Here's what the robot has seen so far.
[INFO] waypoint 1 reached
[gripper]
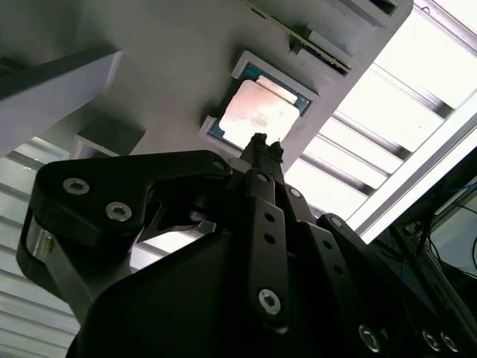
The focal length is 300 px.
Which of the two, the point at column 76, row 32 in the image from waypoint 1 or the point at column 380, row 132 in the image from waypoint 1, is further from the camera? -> The point at column 380, row 132 in the image from waypoint 1
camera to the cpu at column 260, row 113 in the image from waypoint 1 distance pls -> Approximately 19.3 cm
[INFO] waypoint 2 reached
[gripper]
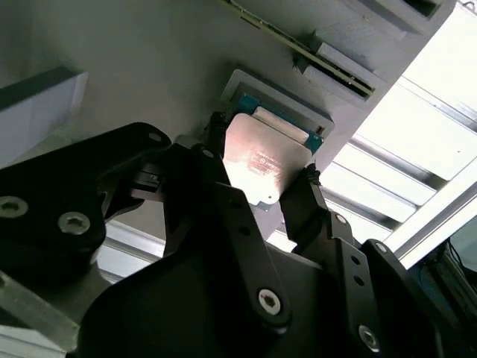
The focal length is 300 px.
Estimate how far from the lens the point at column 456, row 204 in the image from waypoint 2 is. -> Approximately 19.3 cm
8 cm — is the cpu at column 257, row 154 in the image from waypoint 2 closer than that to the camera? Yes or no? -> No
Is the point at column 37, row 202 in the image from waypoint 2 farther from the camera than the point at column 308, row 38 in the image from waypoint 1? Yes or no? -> No
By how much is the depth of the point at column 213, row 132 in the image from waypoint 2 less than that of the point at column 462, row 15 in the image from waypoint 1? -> 4.7 cm
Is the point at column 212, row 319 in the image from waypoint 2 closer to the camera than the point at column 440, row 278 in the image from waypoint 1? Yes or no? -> Yes
